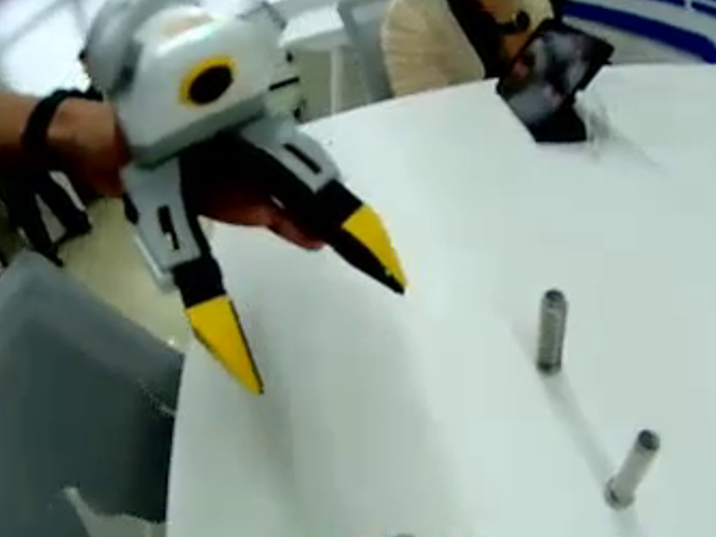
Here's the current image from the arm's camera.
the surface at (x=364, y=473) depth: 23 cm
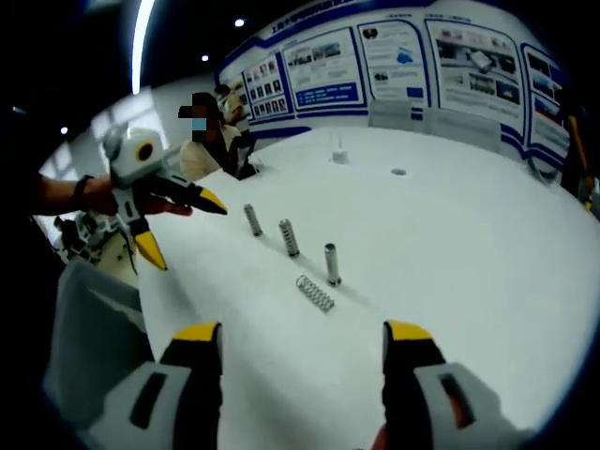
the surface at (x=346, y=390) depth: 13 cm
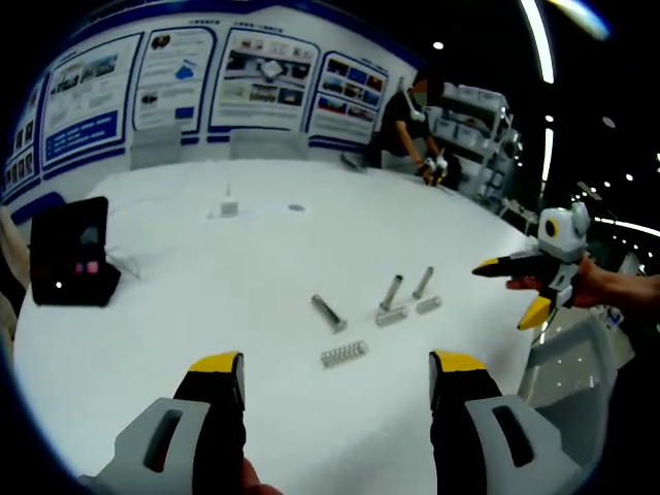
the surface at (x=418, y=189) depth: 116 cm
